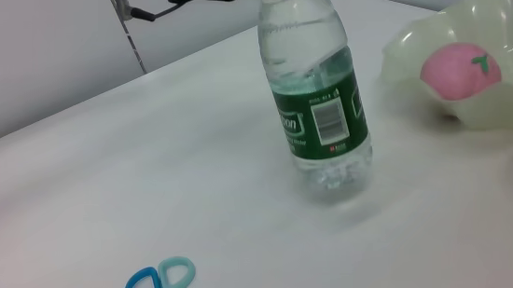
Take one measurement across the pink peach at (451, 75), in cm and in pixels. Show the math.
Actual size ≈ 5.4 cm
Edges: (431, 87), (487, 54)
Apparent size = √((487 − 431)² + (87 − 54)²) = 65 px
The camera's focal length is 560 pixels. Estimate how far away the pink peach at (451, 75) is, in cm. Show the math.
Distance from the camera = focal length × actual size / apparent size = 560 × 5.4 / 65 = 46.5 cm
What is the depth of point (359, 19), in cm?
81.3
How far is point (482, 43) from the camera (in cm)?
58.3
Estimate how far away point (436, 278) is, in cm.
36.2
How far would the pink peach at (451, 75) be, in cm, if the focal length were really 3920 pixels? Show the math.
Distance from the camera = focal length × actual size / apparent size = 3920 × 5.4 / 65 = 325.7 cm
